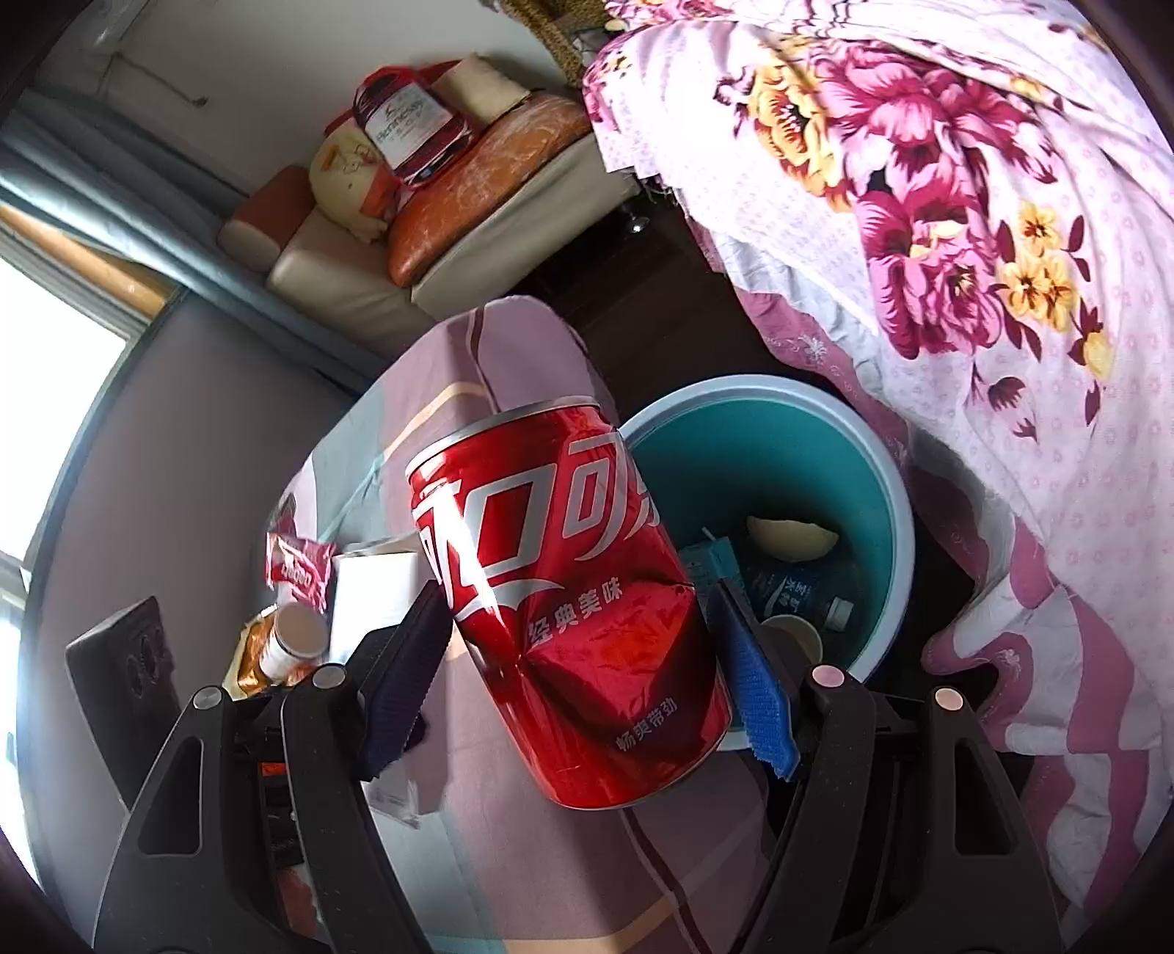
**Question:** So how far is the red drink can at column 548, row 548 from the teal bin at column 723, row 452?
**Answer:** 29.0 centimetres

**Question:** Check whether the width of the red drink can at column 548, row 548 is under 2.4 centimetres. Return a boolean.
**Answer:** False

**Question:** What's the z-distance of the teal bin from the camera?
**Answer:** 34.9 centimetres

